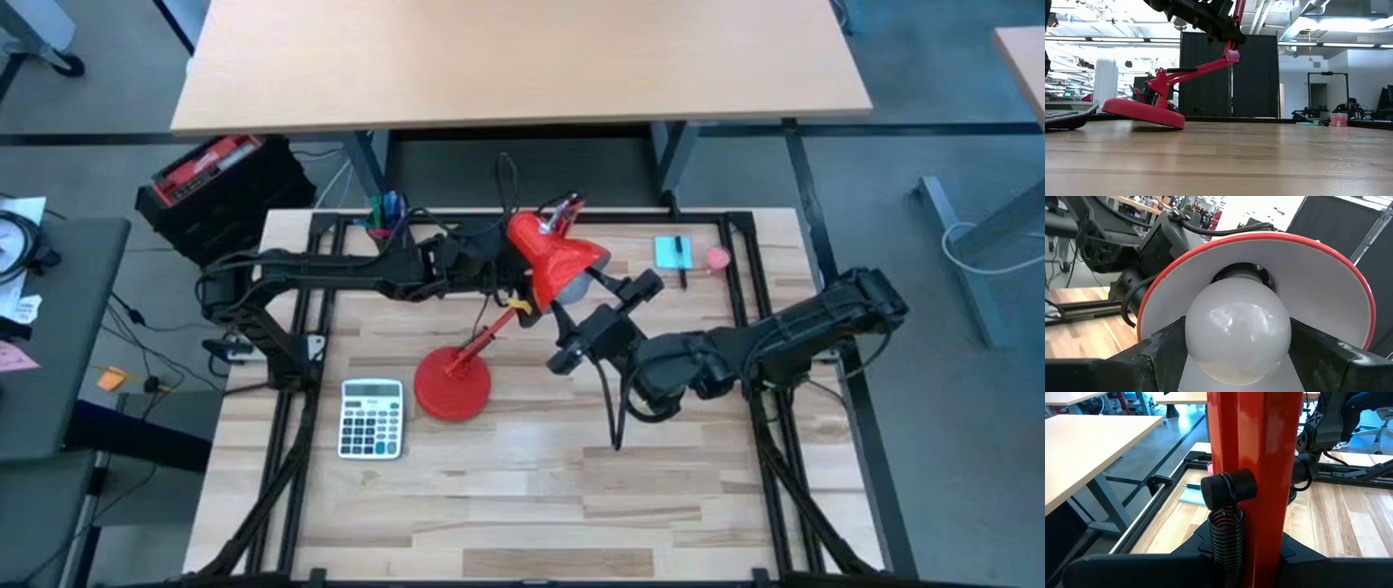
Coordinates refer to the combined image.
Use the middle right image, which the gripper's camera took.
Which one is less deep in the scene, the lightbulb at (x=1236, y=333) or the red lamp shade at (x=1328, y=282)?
the lightbulb

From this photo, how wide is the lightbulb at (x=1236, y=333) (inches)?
2.2 inches

